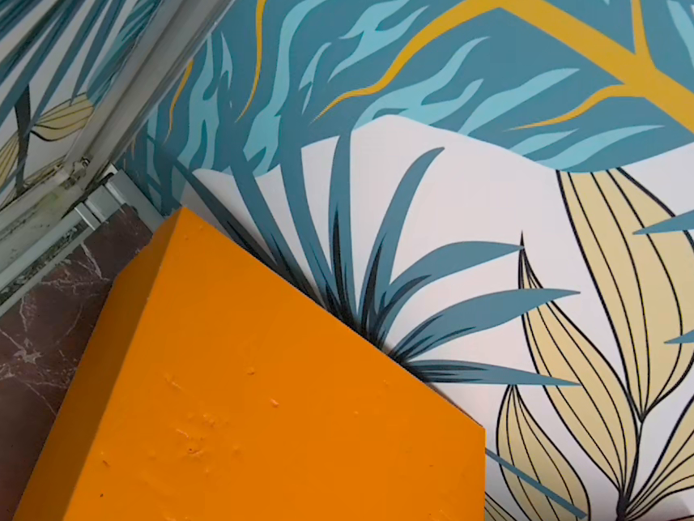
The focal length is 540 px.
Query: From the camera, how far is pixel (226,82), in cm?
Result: Maybe 42.3 centimetres.
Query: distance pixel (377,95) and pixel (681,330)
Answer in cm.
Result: Around 24.8 centimetres.
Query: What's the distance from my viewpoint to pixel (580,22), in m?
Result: Somewhere near 0.349 metres.
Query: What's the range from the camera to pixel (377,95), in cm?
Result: 39.7 centimetres or so.
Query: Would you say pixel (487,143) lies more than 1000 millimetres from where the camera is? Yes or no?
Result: no
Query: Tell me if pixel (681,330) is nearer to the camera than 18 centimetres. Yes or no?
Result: no
